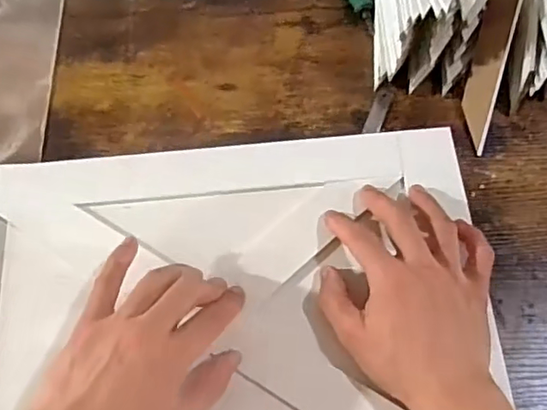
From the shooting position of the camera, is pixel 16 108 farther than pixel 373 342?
Yes

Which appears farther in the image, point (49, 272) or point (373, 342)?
point (49, 272)

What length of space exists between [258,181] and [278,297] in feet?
0.34

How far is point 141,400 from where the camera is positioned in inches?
13.22

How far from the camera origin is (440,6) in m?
0.53

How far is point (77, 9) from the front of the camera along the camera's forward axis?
2.413 feet

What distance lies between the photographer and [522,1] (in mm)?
575

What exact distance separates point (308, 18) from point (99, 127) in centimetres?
29.2

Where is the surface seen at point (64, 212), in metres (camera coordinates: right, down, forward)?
(-0.167, 0.007, 0.458)

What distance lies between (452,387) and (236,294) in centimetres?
16.2

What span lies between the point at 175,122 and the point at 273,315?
326 millimetres

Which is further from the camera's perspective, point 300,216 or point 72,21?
point 72,21

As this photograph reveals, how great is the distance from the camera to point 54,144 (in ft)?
2.13

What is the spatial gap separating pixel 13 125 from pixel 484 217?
0.55 m

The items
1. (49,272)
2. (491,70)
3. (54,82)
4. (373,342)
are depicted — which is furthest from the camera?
(54,82)

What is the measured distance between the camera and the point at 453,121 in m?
0.63

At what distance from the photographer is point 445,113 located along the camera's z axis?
2.074ft

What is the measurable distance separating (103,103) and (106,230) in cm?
27.2

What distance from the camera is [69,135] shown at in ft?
2.16

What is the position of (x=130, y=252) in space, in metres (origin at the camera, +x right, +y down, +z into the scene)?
(-0.101, 0.034, 0.400)

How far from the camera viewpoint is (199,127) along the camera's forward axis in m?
0.66

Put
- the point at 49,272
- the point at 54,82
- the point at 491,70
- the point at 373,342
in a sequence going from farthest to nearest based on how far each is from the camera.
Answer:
the point at 54,82, the point at 491,70, the point at 49,272, the point at 373,342

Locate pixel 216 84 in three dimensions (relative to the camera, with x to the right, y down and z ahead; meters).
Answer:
(-0.067, -0.144, 0.684)
